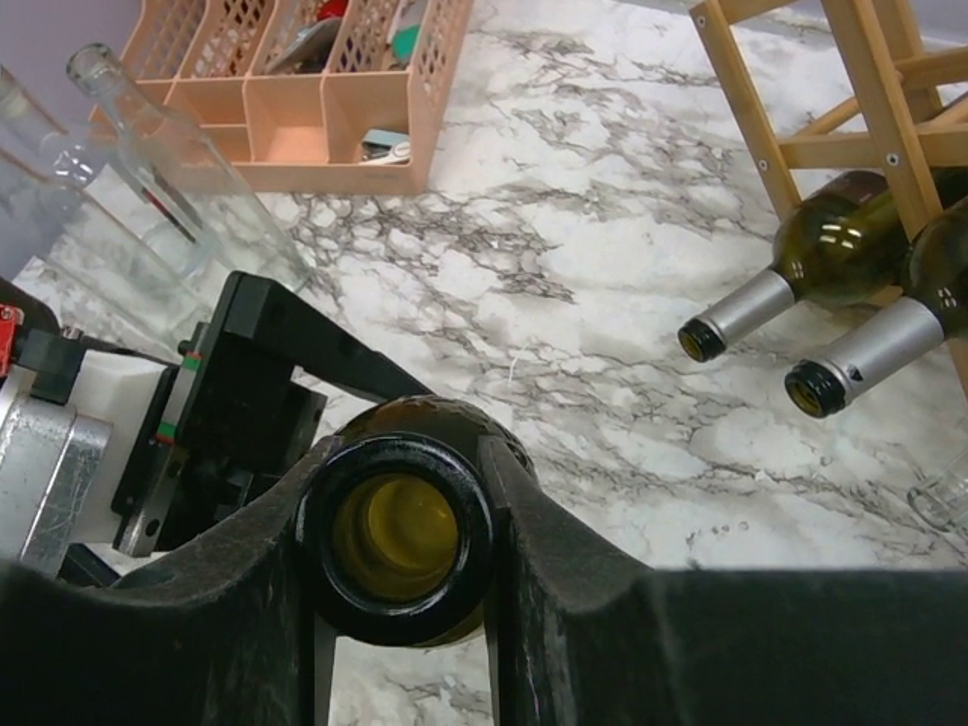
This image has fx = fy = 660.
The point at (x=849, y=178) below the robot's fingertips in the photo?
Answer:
no
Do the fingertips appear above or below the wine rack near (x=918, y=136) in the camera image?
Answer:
below
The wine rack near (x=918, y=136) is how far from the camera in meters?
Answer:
0.339 meters
